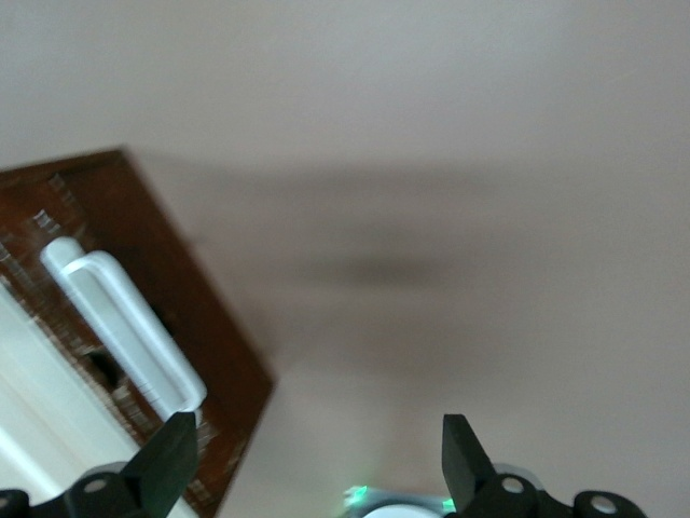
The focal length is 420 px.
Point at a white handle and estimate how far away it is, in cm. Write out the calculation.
Pixel: (129, 329)
Opposite edges: (106, 347), (153, 311)
Size in pixels = sqrt((153 - 106)**2 + (347 - 311)**2) = 59 px
Real size ~ 5.0 cm
Depth = focal length * real size / size in pixels = 420 * 5.0 / 59 = 35.6 cm
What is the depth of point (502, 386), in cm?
53.6
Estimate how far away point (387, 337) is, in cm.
52.9
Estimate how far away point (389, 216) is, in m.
0.461
